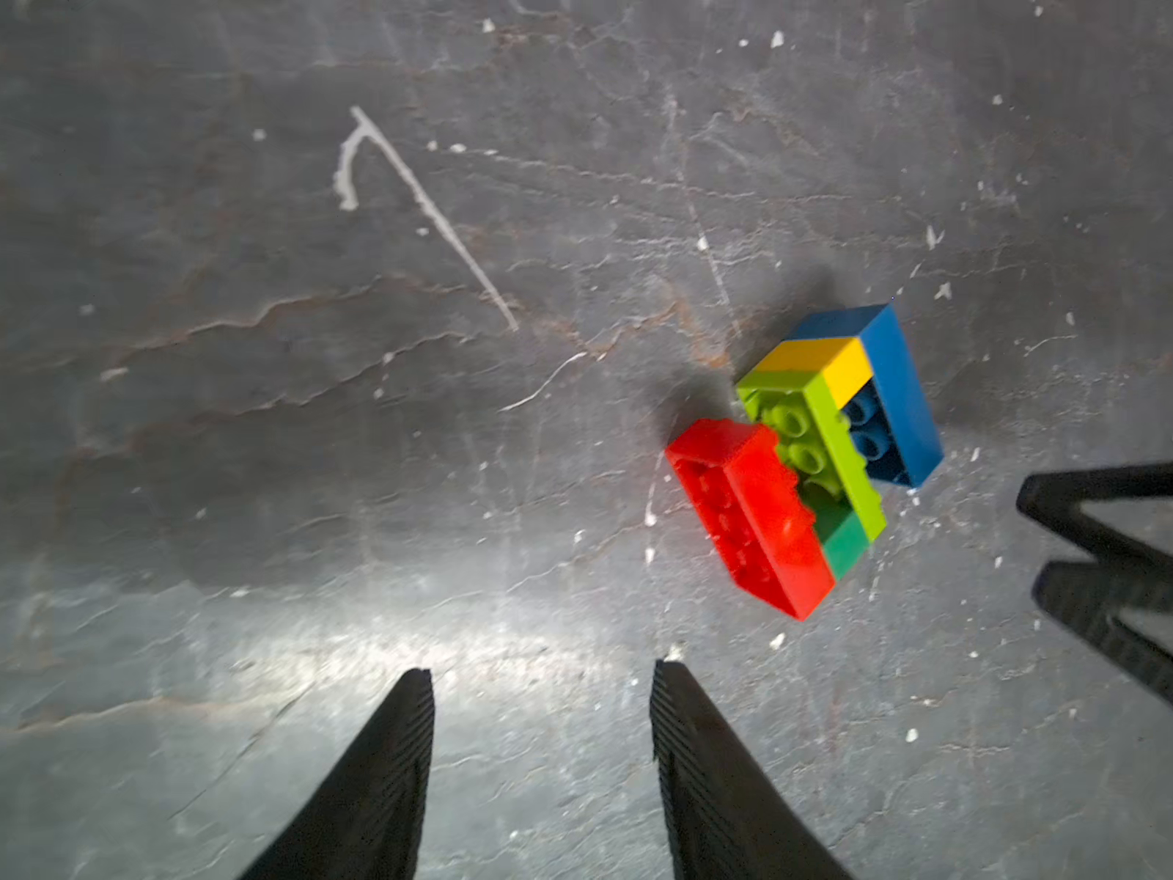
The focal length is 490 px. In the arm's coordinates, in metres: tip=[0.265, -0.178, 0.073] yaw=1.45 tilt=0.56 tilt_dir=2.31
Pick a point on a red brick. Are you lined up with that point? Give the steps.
Red brick: pixel (748, 510)
Going straight down, the gripper lands at: (466, 587)
Gap right in the picture ≈ 0.082 m
Gap up in the picture ≈ 0.022 m
Picture right, in the arm's axes = (cos(yaw), sin(yaw)) = (cos(1.45), sin(1.45)) = (0.121, 0.993)
Picture up, in the arm's axes = (-sin(yaw), cos(yaw)) = (-0.993, 0.121)
Move = gap right · picture right + gap up · picture up = 0.082 · (0.121, 0.993) + 0.022 · (-0.993, 0.121) = (-0.012, 0.084) m
Target = tip + move = (0.265, -0.178) + (-0.012, 0.084) = (0.253, -0.094) m
Distance to move = √((-0.012)² + 0.084²) = 0.085 m
Lined up (within 0.02 m)? 0.085 ≥ 0.02, so no
